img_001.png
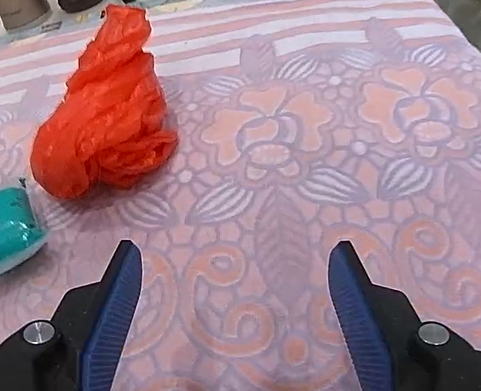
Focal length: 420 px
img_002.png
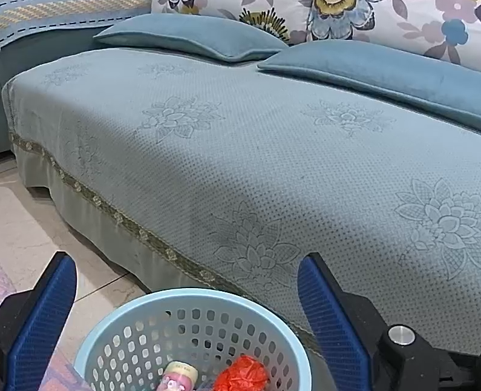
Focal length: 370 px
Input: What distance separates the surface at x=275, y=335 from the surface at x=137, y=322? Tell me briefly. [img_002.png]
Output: They're about 18.7 centimeters apart.
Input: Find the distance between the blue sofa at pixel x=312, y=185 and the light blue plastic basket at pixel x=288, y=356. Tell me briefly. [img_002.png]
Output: Estimated: 21.7 centimeters.
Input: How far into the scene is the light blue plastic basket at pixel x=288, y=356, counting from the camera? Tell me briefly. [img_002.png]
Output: Maybe 44.0 centimeters.
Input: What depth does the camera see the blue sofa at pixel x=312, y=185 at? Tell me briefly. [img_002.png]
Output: About 46.4 centimeters from the camera.
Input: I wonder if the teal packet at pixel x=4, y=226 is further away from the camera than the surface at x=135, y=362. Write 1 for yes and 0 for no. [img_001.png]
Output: 1
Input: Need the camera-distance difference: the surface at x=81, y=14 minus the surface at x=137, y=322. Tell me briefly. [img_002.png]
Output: Looks like 63.9 centimeters.
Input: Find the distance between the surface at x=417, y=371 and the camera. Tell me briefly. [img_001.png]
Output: Roughly 7.3 centimeters from the viewpoint.
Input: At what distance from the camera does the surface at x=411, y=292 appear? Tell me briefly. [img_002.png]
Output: About 37.7 centimeters from the camera.
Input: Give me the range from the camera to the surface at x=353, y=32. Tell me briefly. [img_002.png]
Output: Roughly 86.4 centimeters.
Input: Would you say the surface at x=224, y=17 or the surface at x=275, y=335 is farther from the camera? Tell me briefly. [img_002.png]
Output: The surface at x=224, y=17 is deeper.
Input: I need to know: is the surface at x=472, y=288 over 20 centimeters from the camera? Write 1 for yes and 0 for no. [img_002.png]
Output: 1
